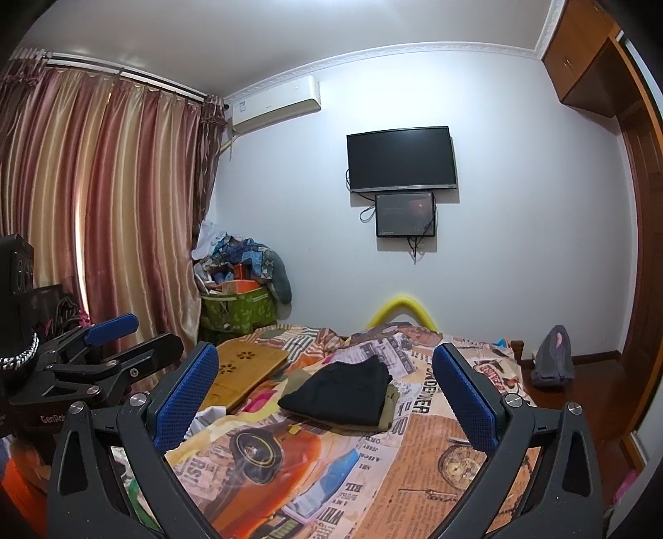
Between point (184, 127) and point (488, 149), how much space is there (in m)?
2.489

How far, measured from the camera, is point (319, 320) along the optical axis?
6.614 feet

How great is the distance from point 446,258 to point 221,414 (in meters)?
1.578

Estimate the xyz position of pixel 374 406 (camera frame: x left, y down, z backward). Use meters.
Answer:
(-0.115, 0.299, -0.518)

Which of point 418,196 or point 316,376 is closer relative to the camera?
point 316,376

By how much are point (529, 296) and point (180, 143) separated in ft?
9.917

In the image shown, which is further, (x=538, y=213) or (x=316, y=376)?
(x=538, y=213)

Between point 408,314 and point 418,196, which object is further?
point 408,314

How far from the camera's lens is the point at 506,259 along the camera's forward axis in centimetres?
141.2

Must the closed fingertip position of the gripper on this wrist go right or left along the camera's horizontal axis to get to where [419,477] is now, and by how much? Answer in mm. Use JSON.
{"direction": "right", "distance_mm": 165}

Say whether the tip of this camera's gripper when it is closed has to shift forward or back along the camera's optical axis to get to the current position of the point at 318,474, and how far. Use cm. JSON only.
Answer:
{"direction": "forward", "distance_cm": 22.6}

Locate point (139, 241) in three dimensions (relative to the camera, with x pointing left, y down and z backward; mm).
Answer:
(1318, -240, -1473)

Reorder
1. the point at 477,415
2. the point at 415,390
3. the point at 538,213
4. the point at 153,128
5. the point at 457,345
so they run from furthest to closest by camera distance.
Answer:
the point at 153,128
the point at 538,213
the point at 457,345
the point at 415,390
the point at 477,415

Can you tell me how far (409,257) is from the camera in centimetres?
169.0

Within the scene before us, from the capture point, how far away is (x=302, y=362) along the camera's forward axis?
1.132m

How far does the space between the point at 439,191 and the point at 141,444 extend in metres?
1.820

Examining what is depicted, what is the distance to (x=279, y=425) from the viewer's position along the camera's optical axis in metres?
0.545

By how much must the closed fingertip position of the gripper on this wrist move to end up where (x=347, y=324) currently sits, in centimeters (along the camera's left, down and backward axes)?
(-18.5, 34.3, -180.0)

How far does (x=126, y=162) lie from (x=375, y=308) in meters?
2.143

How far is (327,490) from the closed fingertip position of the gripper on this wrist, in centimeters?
35.8

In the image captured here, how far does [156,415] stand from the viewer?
6.7 centimetres

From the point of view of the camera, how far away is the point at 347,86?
165.1 centimetres

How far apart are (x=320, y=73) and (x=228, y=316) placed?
2.171 m

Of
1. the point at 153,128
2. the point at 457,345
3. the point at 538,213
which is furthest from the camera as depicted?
the point at 153,128

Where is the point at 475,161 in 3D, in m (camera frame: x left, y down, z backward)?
(-1.042, -0.776, -1.400)

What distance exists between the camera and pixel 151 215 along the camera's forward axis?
1537 mm

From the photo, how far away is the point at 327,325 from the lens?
6.521 ft
